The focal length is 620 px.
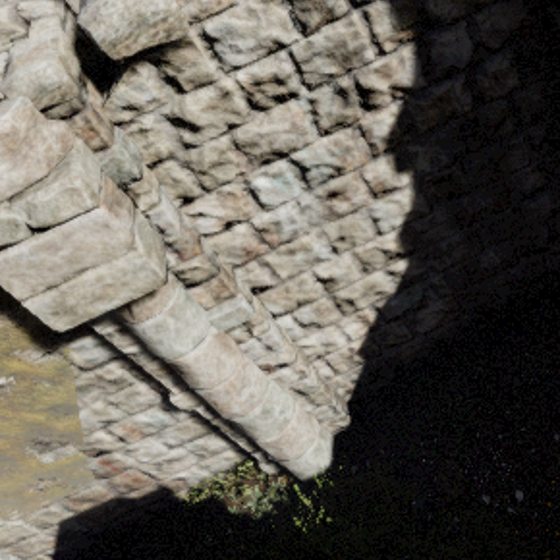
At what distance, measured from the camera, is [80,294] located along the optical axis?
507 cm

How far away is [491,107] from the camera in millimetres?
5470

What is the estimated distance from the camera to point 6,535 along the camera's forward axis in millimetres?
8997

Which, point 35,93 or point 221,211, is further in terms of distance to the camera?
point 221,211

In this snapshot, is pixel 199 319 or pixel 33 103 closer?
pixel 33 103

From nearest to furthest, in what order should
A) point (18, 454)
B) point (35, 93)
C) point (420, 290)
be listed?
point (35, 93) < point (420, 290) < point (18, 454)

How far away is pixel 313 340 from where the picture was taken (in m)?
7.34

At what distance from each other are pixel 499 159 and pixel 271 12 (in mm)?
2805

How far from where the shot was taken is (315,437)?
26.0ft

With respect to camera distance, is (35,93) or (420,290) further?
(420,290)

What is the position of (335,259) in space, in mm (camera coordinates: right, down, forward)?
(605, -238, 6482)

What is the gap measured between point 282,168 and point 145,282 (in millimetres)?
1546

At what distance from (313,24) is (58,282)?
9.11 feet

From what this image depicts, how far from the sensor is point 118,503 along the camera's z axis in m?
8.97

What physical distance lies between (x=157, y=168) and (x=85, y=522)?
5.84 m

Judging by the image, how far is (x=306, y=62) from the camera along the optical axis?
4859 millimetres

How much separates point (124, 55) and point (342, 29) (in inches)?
65.6

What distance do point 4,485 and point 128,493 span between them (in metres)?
1.49

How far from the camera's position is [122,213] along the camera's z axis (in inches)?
192

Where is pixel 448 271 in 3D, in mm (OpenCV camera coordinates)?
(1967, -119, 6962)

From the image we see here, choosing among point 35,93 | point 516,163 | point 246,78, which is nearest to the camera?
point 35,93

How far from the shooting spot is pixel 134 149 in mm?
5074

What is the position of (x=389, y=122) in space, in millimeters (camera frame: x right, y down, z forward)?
(1002, -1440, 5401)
